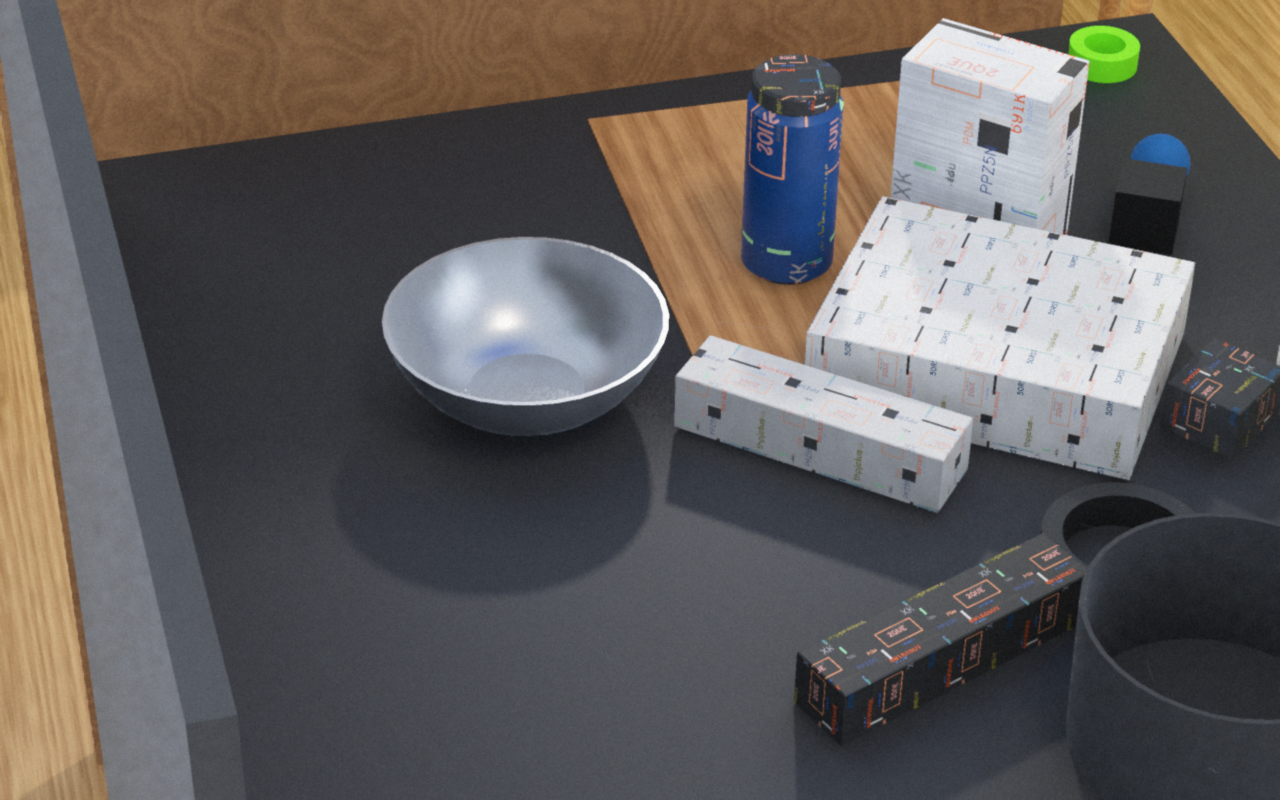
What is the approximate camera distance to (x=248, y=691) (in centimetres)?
159.2

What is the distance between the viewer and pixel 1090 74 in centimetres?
213.2

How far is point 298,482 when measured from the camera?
1740mm

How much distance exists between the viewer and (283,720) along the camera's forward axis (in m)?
1.573

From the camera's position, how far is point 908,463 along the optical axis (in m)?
1.710

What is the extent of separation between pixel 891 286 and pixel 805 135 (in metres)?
0.116

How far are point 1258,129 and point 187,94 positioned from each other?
1.750m

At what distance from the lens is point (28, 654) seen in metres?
2.747

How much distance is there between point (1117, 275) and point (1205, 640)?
0.294m

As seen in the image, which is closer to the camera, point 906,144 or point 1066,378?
point 1066,378

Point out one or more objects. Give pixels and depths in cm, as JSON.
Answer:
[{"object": "box", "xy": [823, 423], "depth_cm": 172.4}]

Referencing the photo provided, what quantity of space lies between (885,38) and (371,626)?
94.4 cm

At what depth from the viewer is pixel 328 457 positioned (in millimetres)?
1760

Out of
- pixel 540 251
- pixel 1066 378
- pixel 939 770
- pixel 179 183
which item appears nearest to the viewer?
pixel 939 770

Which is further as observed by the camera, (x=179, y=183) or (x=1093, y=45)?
(x=1093, y=45)

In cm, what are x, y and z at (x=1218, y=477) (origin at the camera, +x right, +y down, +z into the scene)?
(36.3, 4.9, 175.7)

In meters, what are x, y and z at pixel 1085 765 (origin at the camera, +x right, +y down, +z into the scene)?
(0.245, 0.201, 1.541)

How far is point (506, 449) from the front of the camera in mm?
1769
